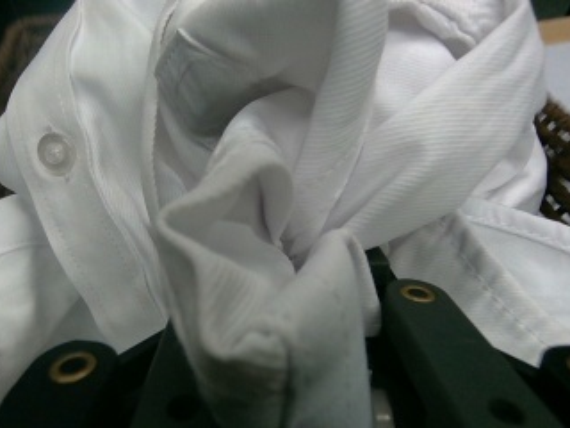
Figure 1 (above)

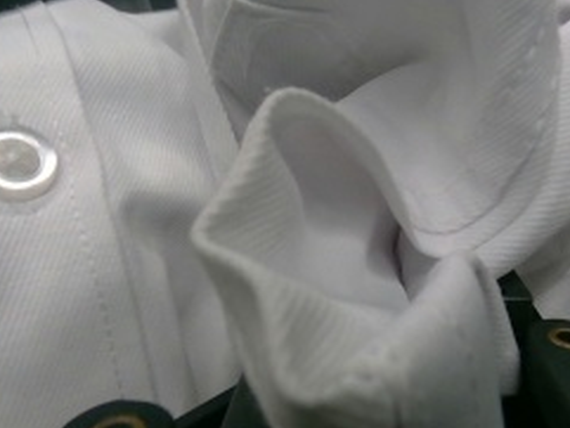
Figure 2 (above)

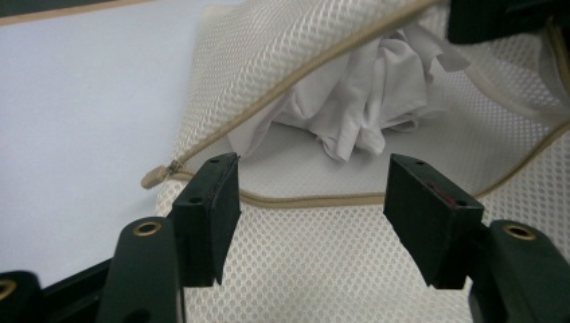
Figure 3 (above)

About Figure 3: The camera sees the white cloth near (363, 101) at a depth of 203 mm.
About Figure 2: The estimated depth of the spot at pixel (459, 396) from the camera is 57 mm.
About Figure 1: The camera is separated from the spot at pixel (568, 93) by 392 mm.
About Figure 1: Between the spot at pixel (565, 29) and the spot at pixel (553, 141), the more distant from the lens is the spot at pixel (565, 29).
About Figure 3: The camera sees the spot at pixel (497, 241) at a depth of 61 mm.
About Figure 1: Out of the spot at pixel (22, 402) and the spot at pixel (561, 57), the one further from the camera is the spot at pixel (561, 57).
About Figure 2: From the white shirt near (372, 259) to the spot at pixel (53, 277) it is 63 mm.
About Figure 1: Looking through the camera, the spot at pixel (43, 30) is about 236 mm away.
